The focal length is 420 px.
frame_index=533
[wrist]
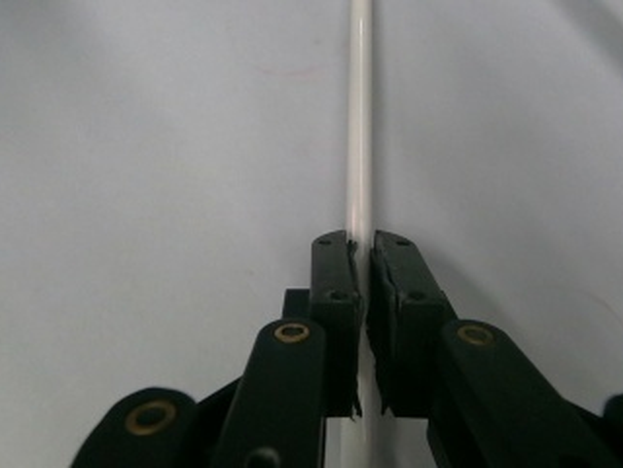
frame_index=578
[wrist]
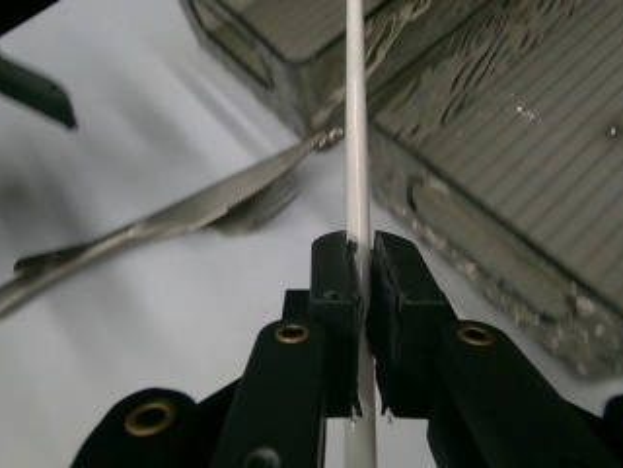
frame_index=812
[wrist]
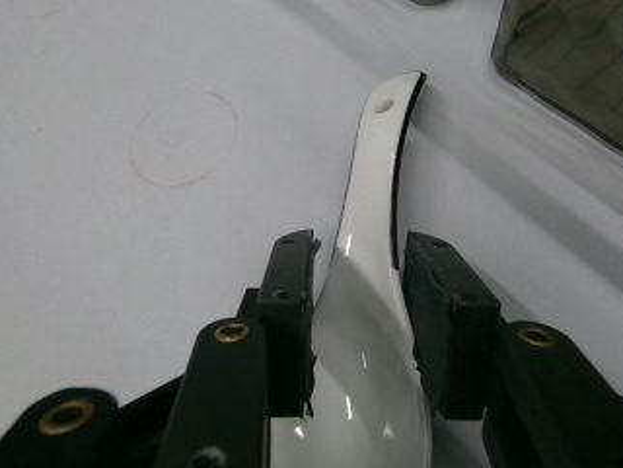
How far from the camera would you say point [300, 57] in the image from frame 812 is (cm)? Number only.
15.0
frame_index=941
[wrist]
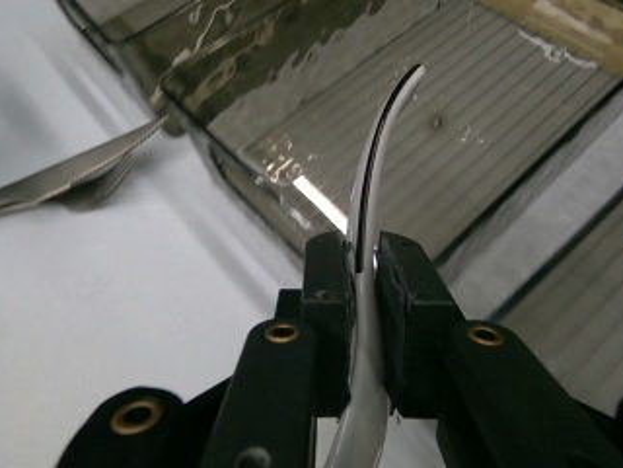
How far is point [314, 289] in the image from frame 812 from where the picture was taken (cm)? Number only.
9.7
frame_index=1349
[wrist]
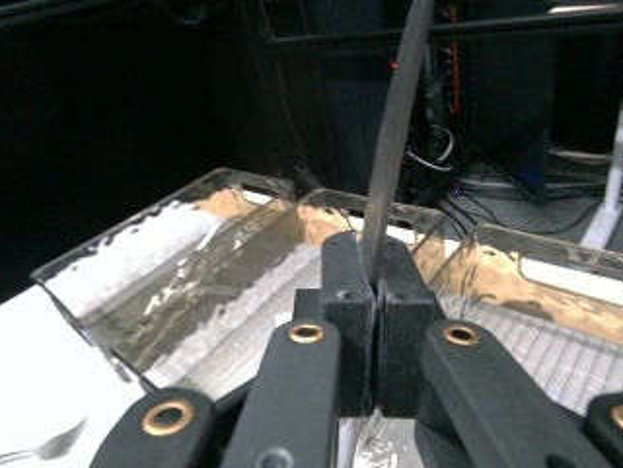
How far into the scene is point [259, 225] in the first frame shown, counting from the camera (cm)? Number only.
11.9
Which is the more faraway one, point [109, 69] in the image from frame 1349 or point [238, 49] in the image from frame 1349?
point [238, 49] in the image from frame 1349
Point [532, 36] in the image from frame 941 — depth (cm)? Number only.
29.6
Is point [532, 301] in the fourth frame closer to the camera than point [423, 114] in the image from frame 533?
no
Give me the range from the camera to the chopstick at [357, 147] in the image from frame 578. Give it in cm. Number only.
9.9
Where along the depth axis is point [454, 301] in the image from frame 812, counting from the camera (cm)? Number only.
6.8
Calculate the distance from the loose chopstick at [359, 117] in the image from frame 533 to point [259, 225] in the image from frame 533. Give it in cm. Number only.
4.1
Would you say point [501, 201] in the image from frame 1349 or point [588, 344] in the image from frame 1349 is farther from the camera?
point [501, 201] in the image from frame 1349
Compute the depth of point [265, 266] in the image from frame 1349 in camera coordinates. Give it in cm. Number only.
45.1
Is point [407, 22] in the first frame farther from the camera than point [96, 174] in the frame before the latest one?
no
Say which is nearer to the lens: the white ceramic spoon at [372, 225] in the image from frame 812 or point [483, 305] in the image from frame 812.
point [483, 305] in the image from frame 812
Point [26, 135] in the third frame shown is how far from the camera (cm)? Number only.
16.0
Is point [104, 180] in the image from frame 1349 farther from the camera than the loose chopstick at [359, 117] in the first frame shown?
yes
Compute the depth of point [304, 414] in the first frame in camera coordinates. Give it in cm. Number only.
4.9
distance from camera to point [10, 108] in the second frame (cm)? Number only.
33.3
